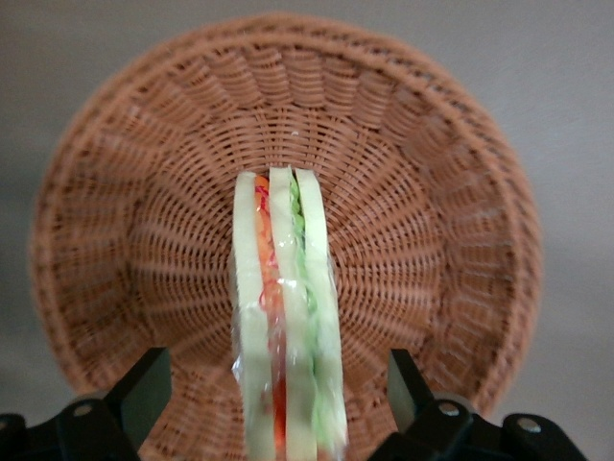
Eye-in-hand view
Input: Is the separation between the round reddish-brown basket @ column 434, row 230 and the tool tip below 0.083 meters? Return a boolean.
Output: False
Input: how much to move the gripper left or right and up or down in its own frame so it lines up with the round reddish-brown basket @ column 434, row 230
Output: The sideways and vertical offset from the gripper's axis to the round reddish-brown basket @ column 434, row 230 is 0.095 meters to the right and 0.041 meters up.
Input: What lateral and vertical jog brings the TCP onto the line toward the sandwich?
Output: The move is 0.001 meters to the right and 0.014 meters up.
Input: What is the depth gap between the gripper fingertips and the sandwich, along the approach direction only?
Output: About 0.011 meters along the axis.
